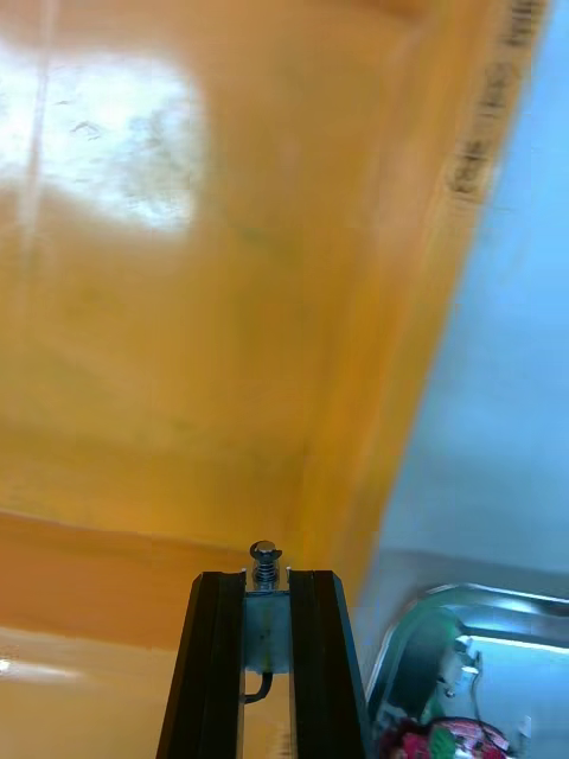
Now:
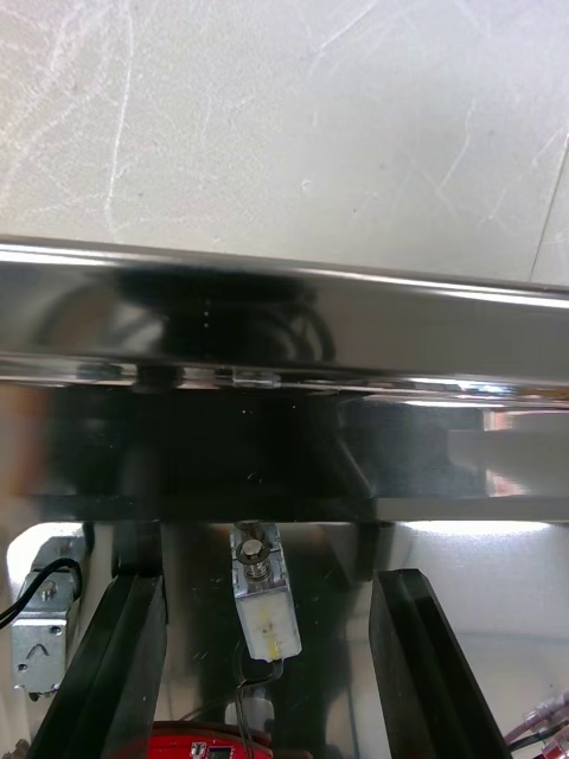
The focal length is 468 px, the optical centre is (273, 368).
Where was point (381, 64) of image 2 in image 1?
out of view
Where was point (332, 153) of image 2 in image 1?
out of view
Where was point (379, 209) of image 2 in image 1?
out of view
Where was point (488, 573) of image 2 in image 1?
out of view
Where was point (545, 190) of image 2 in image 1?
out of view
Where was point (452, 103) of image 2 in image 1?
out of view
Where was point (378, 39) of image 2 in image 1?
out of view
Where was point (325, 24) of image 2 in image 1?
out of view
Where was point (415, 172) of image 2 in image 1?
out of view
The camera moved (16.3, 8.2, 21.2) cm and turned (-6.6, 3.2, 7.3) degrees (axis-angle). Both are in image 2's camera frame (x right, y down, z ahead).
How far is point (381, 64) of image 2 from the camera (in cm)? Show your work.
Same point in image 1: out of view, so can't triangulate
Estimated depth ≈ 7.1 cm
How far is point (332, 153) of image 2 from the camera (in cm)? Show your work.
Same point in image 1: out of view, so can't triangulate
Estimated depth ≈ 7.5 cm
